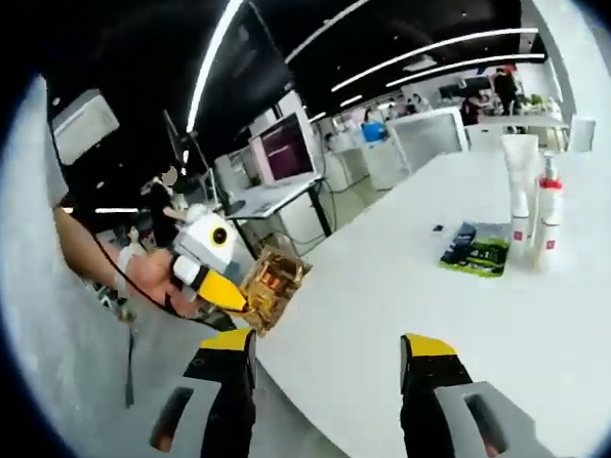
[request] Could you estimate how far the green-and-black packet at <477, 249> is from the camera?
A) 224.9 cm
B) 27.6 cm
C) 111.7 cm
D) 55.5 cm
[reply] B)
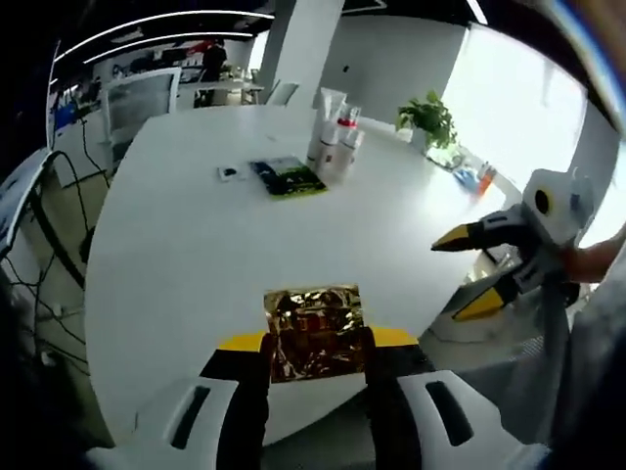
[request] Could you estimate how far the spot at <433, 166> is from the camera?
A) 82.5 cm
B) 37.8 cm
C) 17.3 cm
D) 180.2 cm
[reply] A)
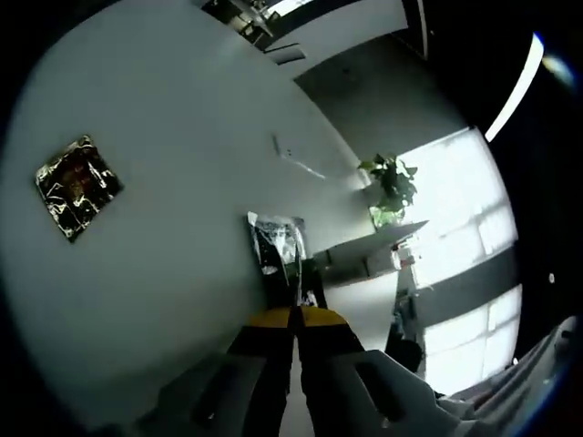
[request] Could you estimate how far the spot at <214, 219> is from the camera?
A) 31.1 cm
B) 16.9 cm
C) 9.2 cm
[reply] B)
